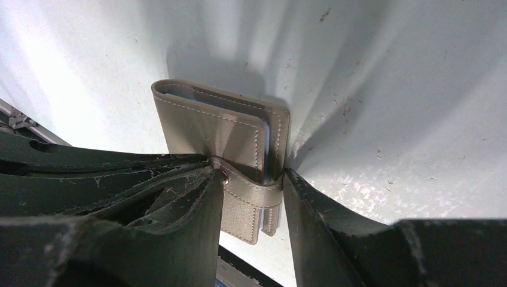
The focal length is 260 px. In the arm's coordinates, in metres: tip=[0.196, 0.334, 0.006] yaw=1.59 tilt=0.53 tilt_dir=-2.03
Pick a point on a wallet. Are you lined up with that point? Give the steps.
Wallet: pixel (220, 125)
Spot straight below the gripper: (254, 174)
Gap right in the picture ≈ -0.013 m
Gap up in the picture ≈ 0.035 m
Picture right, in the arm's axes = (cos(yaw), sin(yaw)) = (cos(1.59), sin(1.59)) = (-0.019, 1.000)
Picture up, in the arm's axes = (-sin(yaw), cos(yaw)) = (-1.000, -0.019)
Move = gap right · picture right + gap up · picture up = -0.013 · (-0.019, 1.000) + 0.035 · (-1.000, -0.019) = (-0.035, -0.014) m
New position = tip + move = (0.196, 0.334) + (-0.035, -0.014) = (0.161, 0.320) m
Length of the move = √((-0.035)² + (-0.014)²) = 0.038 m
Lined up (within 0.02 m)? 0.038 ≥ 0.02, so no
